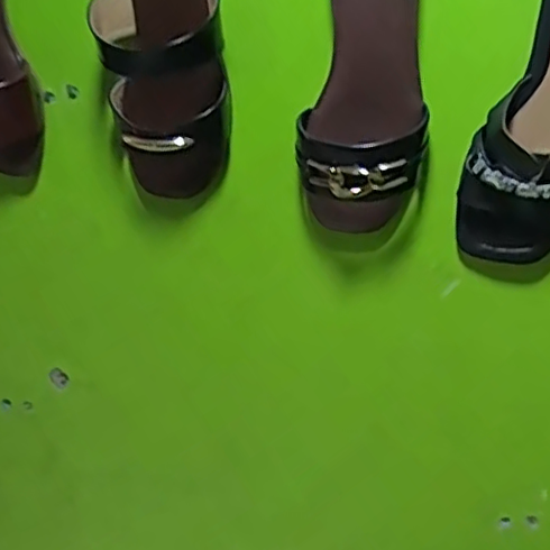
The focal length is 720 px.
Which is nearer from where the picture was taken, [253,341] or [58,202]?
[58,202]

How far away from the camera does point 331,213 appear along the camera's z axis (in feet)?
1.82

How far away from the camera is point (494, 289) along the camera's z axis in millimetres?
580

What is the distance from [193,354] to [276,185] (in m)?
0.24

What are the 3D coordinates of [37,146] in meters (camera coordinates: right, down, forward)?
(-0.179, -0.097, 0.554)

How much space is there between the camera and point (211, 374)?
734 millimetres

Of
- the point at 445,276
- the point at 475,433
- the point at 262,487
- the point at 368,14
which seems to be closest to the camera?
the point at 368,14

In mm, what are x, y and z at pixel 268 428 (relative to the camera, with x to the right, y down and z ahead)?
(-6, 157, 752)

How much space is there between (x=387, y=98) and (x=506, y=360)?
25.8 centimetres

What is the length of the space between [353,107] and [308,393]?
31.9 cm

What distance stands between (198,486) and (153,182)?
37.8cm

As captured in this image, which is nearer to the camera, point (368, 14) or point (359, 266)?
point (368, 14)

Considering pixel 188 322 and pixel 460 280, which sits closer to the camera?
pixel 460 280

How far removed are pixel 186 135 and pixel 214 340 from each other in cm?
25.1

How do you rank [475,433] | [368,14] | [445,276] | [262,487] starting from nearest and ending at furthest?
[368,14], [445,276], [475,433], [262,487]

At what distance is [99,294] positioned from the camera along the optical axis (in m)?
0.69

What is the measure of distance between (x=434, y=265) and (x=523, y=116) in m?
0.14

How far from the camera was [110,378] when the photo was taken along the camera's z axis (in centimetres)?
74.3

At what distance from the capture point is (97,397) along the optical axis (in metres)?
0.75

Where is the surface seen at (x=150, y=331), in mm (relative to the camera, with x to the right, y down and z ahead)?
(-120, 55, 717)

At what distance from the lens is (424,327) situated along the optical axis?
620 millimetres

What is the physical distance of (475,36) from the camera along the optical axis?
48.5cm

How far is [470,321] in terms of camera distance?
0.60 meters
